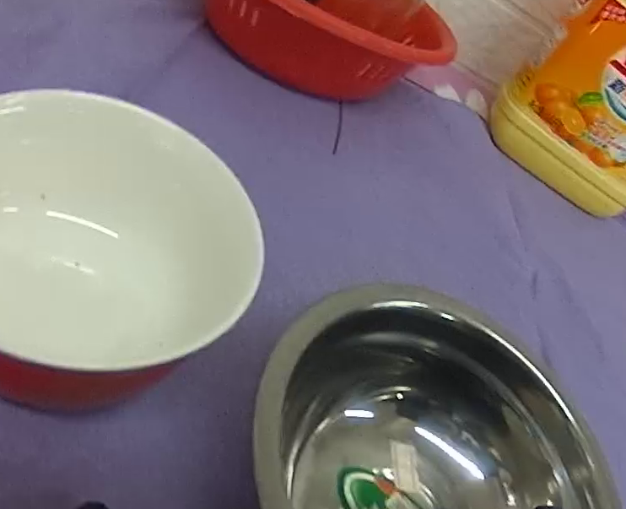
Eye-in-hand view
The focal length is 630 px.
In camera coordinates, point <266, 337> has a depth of 23.7 centimetres.
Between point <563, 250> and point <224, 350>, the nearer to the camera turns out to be point <224, 350>.
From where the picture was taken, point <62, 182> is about 20.2 centimetres away.
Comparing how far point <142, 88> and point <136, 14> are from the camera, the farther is point <136, 14>.
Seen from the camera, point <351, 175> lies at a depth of 34.2 centimetres.
